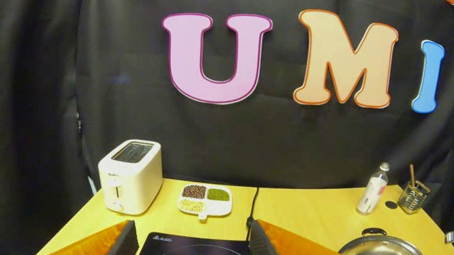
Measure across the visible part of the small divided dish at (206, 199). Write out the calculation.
Physical span ≈ 15.7 cm
Edge pixels: (178, 201), (232, 203)
Span in the image = √((232 − 178)² + (203 − 201)²) = 54 px
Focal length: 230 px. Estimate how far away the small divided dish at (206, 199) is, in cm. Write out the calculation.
Depth = focal length × physical span ÷ span in the image = 230 × 15.7 ÷ 54 = 66.9 cm
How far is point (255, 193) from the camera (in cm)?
70.4
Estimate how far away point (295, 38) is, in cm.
55.3
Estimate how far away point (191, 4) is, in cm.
60.0
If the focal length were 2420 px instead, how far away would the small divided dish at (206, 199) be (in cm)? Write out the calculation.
Depth = focal length × physical span ÷ span in the image = 2420 × 15.7 ÷ 54 = 703.6 cm
